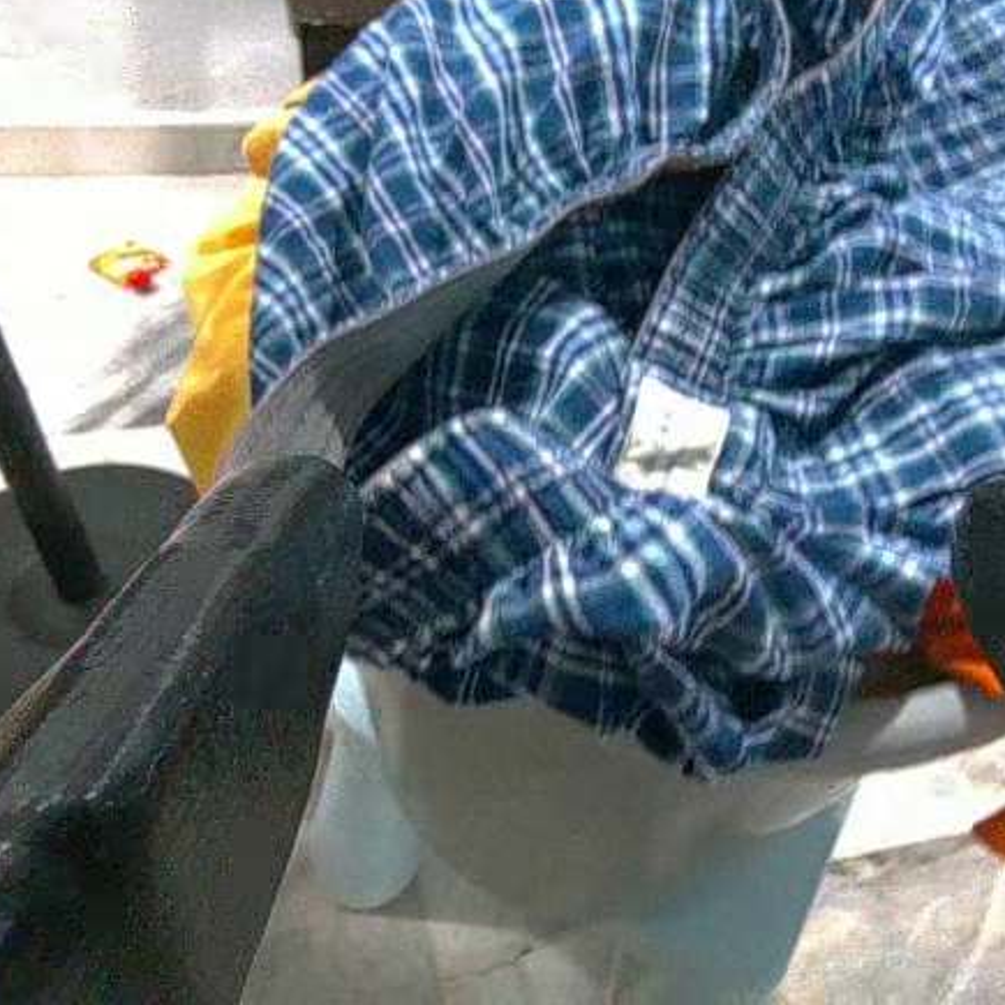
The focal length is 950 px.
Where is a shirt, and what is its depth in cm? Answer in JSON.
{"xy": [812, 197], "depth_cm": 30.3}
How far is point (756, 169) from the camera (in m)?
0.286
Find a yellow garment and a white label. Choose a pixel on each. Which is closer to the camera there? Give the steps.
Yellow garment: pixel (216, 398), depth: about 27.3 cm
White label: pixel (678, 433), depth: about 23.9 cm
Comparison: 23.9 < 27.3
Answer: white label
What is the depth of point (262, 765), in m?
0.074
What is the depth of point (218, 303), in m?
0.303
